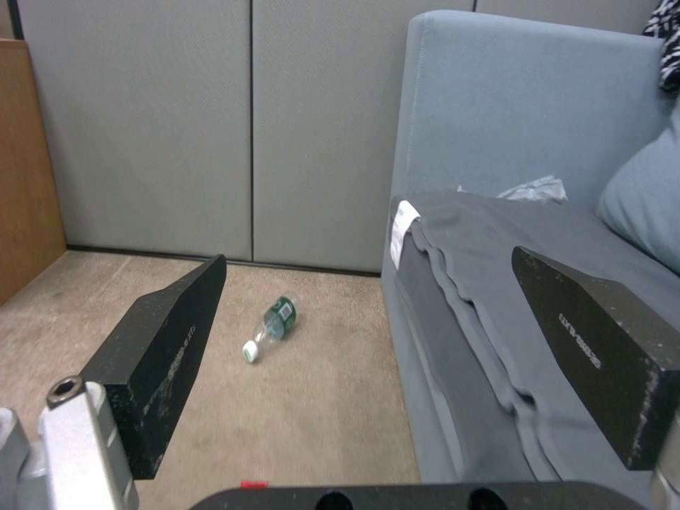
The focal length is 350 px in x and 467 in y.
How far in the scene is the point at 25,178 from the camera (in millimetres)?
883

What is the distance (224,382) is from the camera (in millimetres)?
721

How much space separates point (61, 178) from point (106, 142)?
6.92 inches

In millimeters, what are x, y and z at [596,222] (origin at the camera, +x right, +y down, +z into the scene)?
(464, -43, 621)

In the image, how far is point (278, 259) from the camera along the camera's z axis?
1.090 meters

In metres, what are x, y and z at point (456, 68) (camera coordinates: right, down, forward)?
(0.238, -0.288, 0.708)

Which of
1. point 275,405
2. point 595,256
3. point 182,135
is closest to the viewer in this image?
point 595,256

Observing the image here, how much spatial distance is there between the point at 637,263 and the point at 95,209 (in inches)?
50.69

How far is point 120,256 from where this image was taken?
1056 mm

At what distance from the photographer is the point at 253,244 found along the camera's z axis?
1069mm

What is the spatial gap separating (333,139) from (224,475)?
65.6cm

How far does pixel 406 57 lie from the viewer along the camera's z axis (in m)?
0.790

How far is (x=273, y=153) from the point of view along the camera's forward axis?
95.5 cm

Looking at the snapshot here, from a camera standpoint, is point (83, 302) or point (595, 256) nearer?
point (595, 256)

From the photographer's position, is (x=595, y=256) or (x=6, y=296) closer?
(x=595, y=256)

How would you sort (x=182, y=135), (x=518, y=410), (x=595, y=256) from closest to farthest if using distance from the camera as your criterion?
(x=518, y=410), (x=595, y=256), (x=182, y=135)

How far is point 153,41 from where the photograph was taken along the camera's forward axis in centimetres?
83.2

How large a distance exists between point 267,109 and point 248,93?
54 millimetres

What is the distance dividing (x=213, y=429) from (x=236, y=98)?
23.91 inches

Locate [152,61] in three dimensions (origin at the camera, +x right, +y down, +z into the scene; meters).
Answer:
(-0.473, -0.360, 0.852)

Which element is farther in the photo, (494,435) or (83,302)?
(83,302)

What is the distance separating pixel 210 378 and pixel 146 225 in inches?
20.39

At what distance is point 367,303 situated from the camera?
101.0 cm
